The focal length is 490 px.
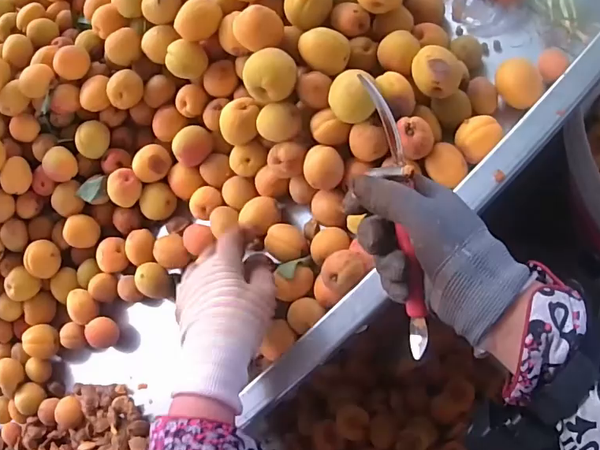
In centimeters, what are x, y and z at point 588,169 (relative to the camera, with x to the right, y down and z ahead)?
(29.8, -6.3, 43.3)

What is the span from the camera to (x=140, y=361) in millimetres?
511

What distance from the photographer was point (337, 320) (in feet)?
1.279

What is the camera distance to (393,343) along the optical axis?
2.015ft

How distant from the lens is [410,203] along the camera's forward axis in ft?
0.954

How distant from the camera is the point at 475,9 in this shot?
45.7cm

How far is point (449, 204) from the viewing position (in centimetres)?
29.6

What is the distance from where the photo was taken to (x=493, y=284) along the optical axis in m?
0.268

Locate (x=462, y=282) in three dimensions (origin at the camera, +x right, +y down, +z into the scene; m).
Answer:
(0.097, 0.032, 0.277)

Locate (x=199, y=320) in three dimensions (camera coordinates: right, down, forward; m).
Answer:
(-0.076, 0.072, 0.357)

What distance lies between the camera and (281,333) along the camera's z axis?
0.425 m

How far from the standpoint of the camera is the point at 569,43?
0.414 m
